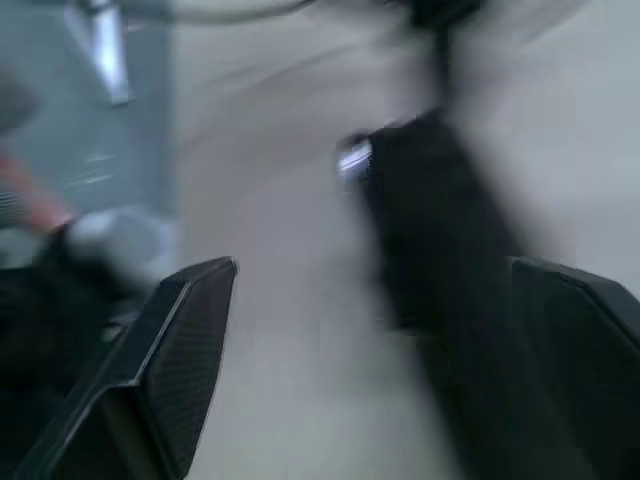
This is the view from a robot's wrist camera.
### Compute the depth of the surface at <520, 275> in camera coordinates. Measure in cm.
9.4 cm

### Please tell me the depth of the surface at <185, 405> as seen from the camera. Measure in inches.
2.7 in

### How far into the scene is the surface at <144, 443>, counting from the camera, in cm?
6.1 cm

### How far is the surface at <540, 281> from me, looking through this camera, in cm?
8.5 cm

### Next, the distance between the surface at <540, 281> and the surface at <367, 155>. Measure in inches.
6.9 in

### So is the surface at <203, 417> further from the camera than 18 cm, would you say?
no

